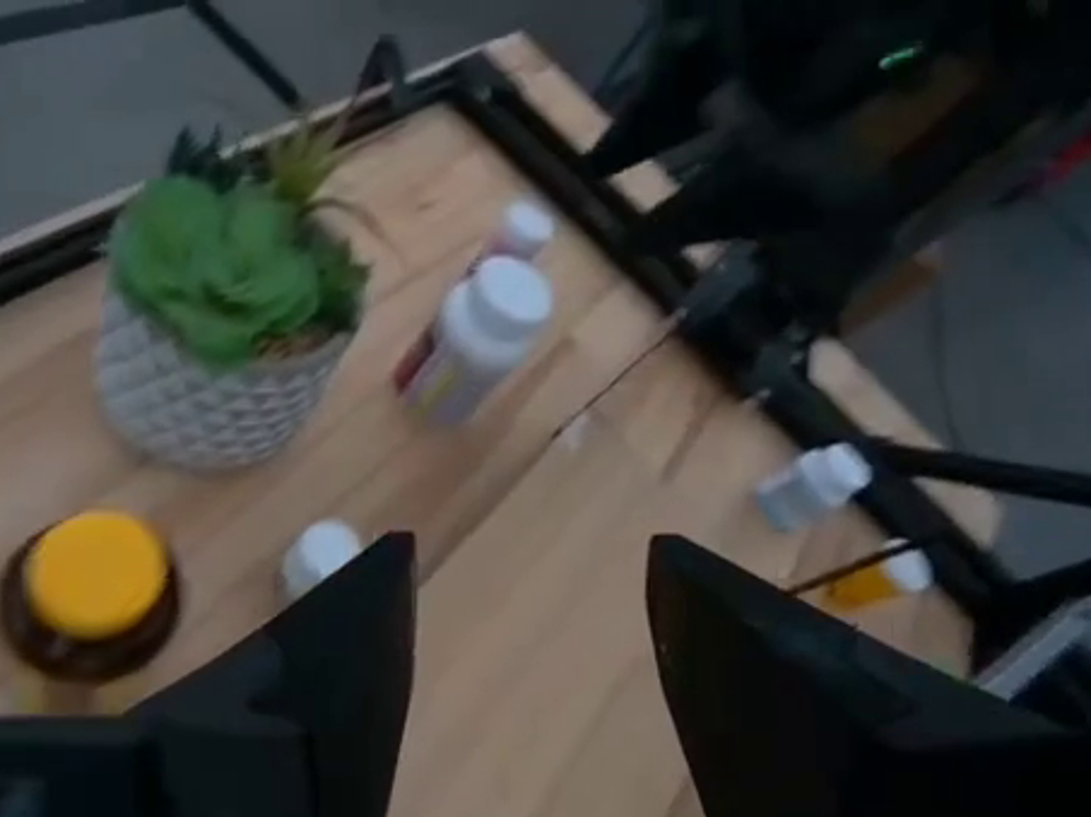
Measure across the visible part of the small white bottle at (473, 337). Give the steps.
True size ≈ 6.2 cm
Edge pixels: (438, 312), (517, 368)
Size in the image = √((517 − 438)² + (368 − 312)²) = 97 px
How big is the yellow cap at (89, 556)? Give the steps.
True size ≈ 4.8 cm
Edge pixels: (74, 516), (118, 631)
Size in the image = √((118 − 74)² + (631 − 516)²) = 123 px
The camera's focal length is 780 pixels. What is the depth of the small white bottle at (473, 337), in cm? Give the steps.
Distance = focal length × true size / size in the image = 780 × 6.2 / 97 = 49.9 cm
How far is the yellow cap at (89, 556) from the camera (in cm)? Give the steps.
Distance = focal length × true size / size in the image = 780 × 4.8 / 123 = 30.4 cm
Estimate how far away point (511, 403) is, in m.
0.616
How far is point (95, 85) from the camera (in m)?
1.645
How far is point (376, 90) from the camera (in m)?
0.691
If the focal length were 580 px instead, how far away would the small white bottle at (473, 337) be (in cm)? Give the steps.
Distance = focal length × true size / size in the image = 580 × 6.2 / 97 = 37.1 cm
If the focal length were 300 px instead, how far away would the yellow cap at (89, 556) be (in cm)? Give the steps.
Distance = focal length × true size / size in the image = 300 × 4.8 / 123 = 11.7 cm
